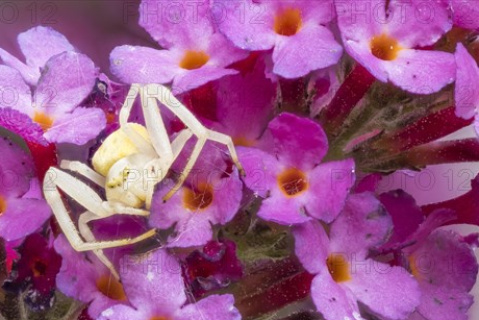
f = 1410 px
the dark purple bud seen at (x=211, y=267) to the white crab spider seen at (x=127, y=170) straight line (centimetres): 1.0
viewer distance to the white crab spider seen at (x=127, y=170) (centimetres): 9.7
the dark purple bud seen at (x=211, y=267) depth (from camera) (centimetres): 9.2
